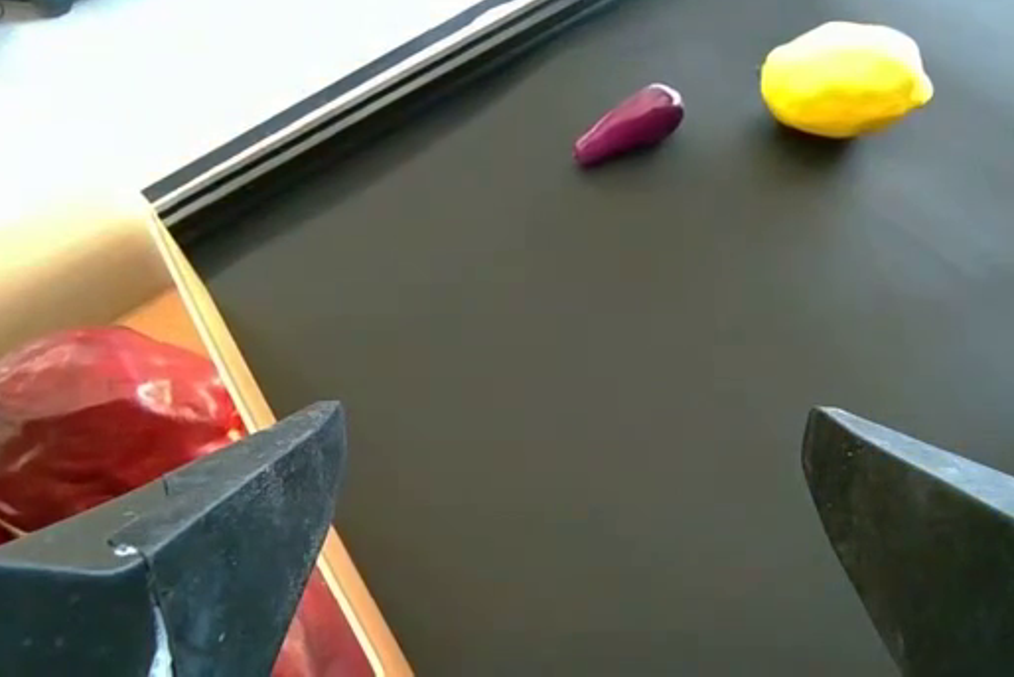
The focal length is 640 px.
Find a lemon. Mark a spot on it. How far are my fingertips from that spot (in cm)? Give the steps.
Where the fingertips would meet: at (558, 440), depth ≈ 11.0 cm
Lemon: at (845, 81), depth ≈ 28.1 cm
Forward = object depth − fingertip depth = 28.1 − 11.0 = 17.1 cm
Right of the fingertips ≈ 14.3 cm
Down from the fingertips ≈ -12.9 cm
Distance = √(forward² + right² + down²) = √(17.1² + 14.3² + (-12.9)²) = 25.8 cm
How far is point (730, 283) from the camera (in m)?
0.286
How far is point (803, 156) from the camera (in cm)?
31.5
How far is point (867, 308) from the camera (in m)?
0.270
